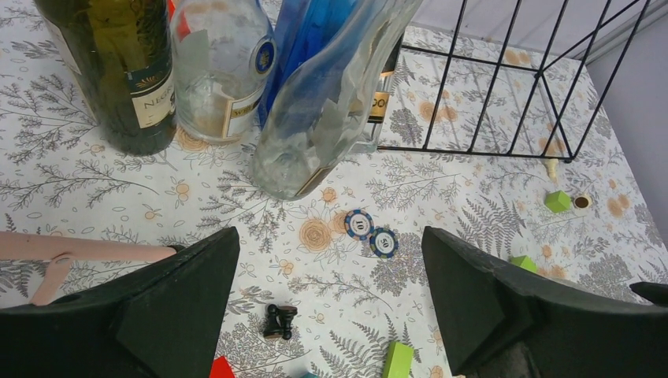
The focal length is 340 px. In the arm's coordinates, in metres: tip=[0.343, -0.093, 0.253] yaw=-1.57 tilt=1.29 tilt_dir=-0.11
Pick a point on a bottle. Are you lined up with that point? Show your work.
Bottle: at (318, 114)
Where the gripper would land if it went straight down: (249, 293)
Gap right in the image ≈ 0.017 m
Gap up in the image ≈ 0.119 m
Image right, in the arm's axes = (cos(yaw), sin(yaw)) = (cos(-1.57), sin(-1.57)) = (0.001, -1.000)
Image up, in the arm's axes = (-sin(yaw), cos(yaw)) = (1.000, 0.001)
Move = gap right × image right + gap up × image up = 0.017 × (0.001, -1.000) + 0.119 × (1.000, 0.001) = (0.119, -0.017) m
New position = tip + move = (0.343, -0.093) + (0.119, -0.017) = (0.462, -0.110) m
Length of the move = √(0.119² + (-0.017)²) = 0.120 m
Lined up (within 0.02 m)? 0.120 ≥ 0.02, so no
